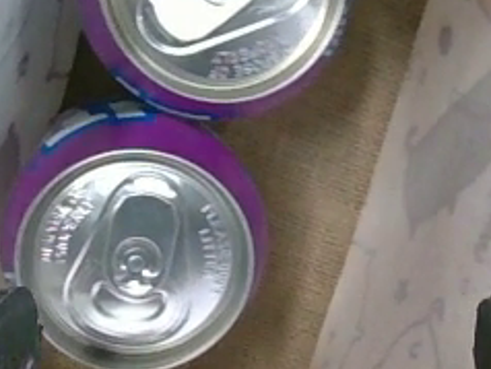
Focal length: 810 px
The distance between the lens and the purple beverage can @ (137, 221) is 0.184 m.
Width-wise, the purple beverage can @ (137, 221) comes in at 0.060 m.
